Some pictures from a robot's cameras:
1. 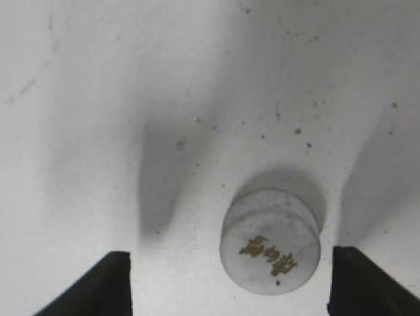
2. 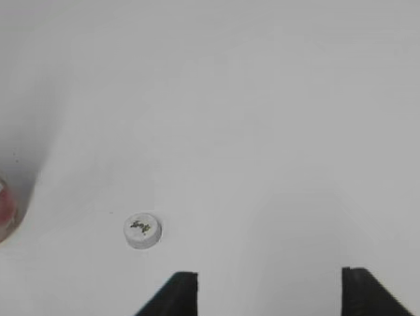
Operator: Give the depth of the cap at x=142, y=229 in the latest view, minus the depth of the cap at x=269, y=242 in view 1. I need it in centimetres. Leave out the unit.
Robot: 27.3
